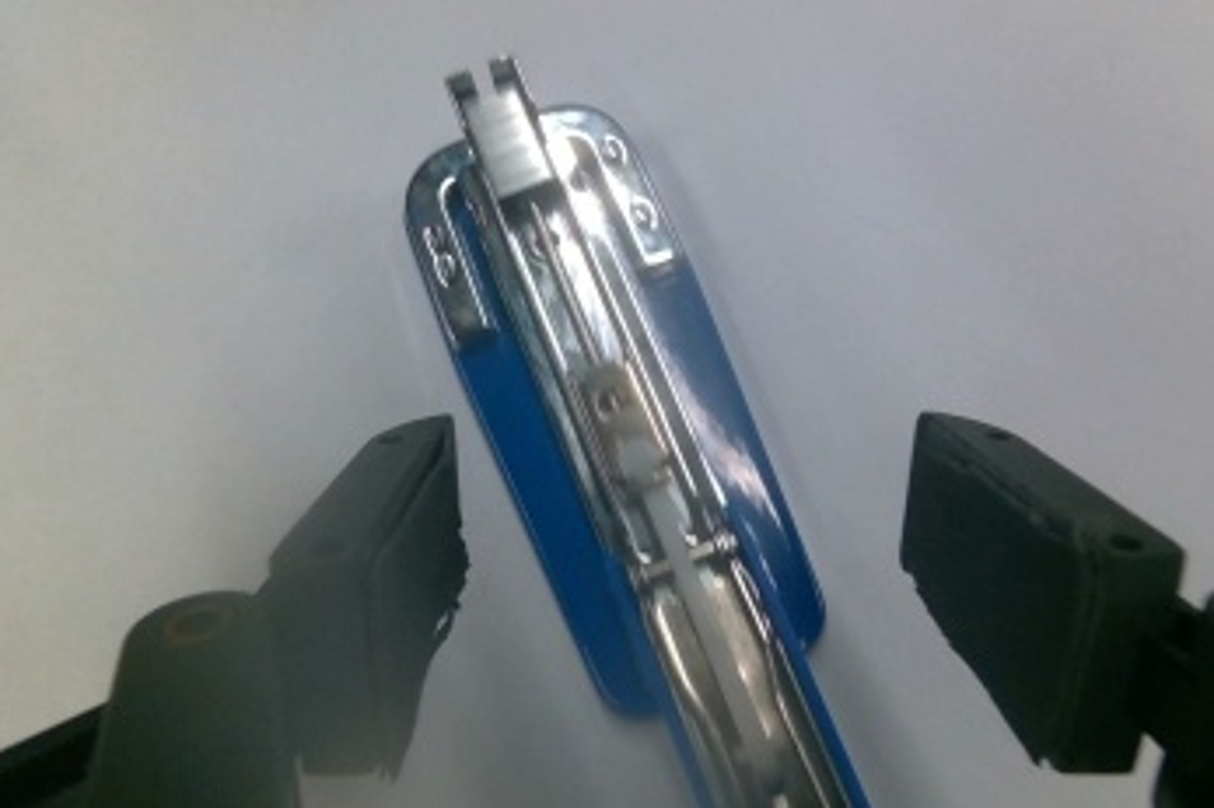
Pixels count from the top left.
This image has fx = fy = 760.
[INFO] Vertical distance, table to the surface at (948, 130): 0 centimetres
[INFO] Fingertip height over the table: 5 centimetres
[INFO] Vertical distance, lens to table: 16 centimetres
